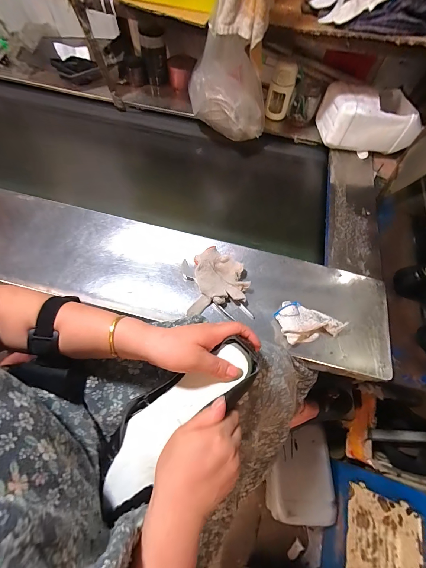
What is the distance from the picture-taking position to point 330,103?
0.808 m

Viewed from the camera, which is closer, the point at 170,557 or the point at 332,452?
the point at 170,557

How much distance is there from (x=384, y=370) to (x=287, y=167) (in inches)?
23.90

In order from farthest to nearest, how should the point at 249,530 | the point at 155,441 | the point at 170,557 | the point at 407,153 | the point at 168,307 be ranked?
the point at 249,530
the point at 407,153
the point at 168,307
the point at 155,441
the point at 170,557

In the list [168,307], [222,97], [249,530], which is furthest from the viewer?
[249,530]

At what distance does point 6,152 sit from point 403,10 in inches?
47.09

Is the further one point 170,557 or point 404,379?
point 404,379

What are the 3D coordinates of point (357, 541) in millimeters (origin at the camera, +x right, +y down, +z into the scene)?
(411, 732, 742)

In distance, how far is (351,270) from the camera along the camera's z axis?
24.20 inches

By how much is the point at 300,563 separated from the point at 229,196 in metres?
1.337

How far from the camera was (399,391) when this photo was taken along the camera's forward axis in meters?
0.711

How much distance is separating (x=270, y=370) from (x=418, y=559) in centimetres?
60.4

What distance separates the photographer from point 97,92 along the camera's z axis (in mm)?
889

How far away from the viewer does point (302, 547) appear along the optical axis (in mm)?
973

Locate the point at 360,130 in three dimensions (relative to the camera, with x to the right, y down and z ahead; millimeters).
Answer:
(435, -454, 771)

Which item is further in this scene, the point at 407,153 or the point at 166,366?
the point at 407,153

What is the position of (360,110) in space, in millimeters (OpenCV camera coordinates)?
(411, -484, 729)

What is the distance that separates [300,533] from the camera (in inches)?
39.49

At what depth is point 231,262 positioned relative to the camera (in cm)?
58.2

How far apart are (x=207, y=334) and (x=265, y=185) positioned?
61.3 centimetres

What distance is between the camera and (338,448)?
1.042m

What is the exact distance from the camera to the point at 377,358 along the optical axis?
20.31 inches

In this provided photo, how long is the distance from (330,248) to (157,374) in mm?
505
